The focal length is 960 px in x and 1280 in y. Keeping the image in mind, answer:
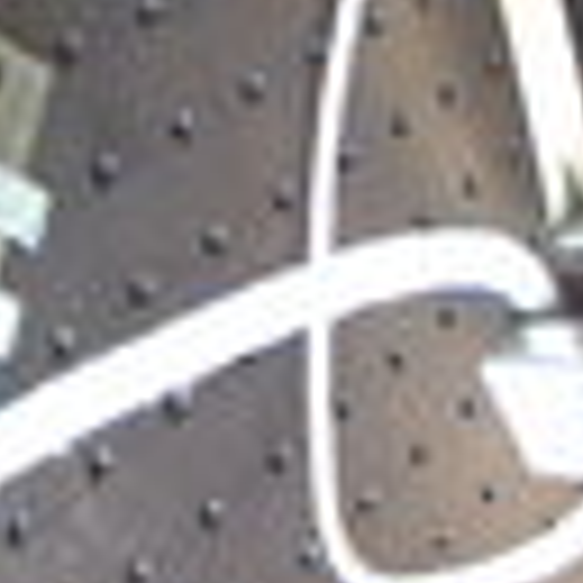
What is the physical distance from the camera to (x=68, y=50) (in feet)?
0.780

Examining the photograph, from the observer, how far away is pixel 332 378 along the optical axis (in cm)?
28.2

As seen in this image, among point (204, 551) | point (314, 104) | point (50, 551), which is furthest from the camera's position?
point (314, 104)

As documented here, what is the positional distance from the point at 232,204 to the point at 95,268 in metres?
0.043

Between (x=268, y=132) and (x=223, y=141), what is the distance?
0.015 meters

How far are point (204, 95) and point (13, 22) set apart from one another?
0.184ft

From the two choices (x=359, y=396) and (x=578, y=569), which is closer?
(x=359, y=396)

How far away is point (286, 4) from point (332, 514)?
0.367 feet

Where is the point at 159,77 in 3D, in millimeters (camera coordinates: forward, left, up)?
(250, 35, 43)

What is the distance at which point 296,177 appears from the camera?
27.6cm

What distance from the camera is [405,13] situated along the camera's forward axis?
0.996 ft

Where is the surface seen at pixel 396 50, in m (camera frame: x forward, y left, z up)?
(0.300, -0.033, 0.058)

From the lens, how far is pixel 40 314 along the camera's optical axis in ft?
0.749

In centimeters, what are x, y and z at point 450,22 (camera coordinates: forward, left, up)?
(31.6, -5.4, 6.8)

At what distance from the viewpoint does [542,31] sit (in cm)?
35.7

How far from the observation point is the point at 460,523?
1.024 feet

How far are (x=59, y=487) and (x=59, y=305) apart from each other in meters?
0.034

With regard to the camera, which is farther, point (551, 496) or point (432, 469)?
point (551, 496)

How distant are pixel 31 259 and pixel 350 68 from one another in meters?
0.111

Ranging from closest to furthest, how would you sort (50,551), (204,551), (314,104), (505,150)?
(50,551) < (204,551) < (314,104) < (505,150)

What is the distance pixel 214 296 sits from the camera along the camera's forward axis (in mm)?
258

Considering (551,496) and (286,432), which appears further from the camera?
(551,496)

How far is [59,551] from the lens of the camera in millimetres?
229
